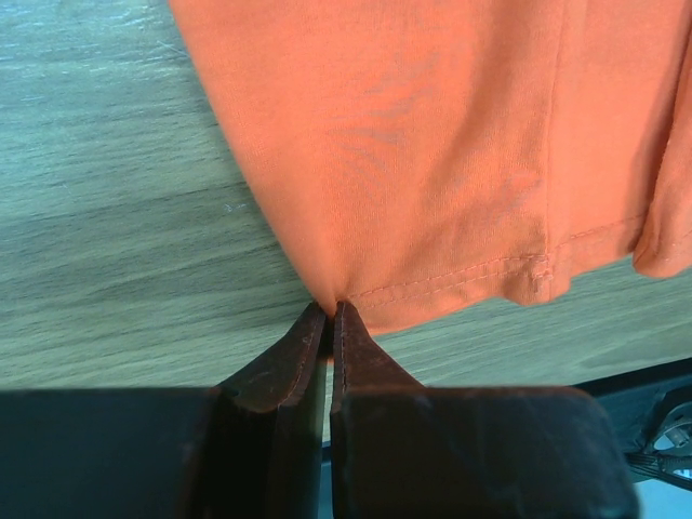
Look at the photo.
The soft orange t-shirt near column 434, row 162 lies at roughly 13 cm from the camera.
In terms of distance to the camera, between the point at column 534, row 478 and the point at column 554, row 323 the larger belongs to the point at column 554, row 323.
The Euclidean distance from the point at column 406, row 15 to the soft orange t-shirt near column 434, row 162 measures 4 cm.
